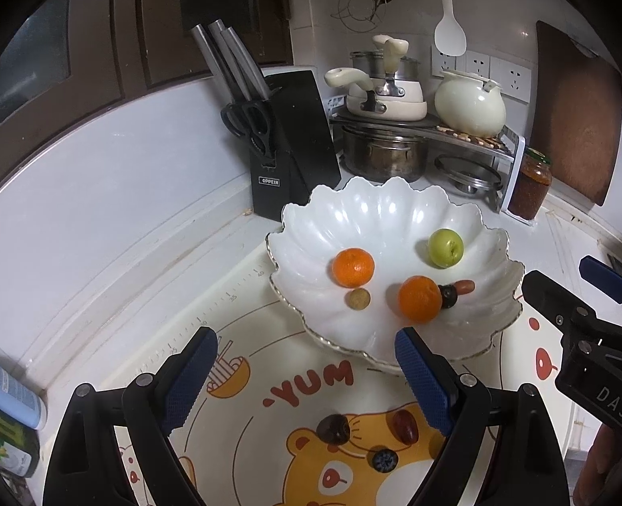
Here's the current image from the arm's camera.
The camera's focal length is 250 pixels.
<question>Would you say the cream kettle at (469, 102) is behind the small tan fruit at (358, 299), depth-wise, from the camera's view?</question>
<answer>yes</answer>
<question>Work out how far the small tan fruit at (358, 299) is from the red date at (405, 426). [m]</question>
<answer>0.134 m</answer>
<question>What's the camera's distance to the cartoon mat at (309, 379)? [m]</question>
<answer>0.208 m</answer>
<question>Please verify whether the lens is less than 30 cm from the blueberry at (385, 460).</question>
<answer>yes</answer>
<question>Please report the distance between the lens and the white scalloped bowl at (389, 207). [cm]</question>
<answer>34.8 cm</answer>
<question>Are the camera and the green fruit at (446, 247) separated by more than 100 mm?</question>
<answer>yes</answer>
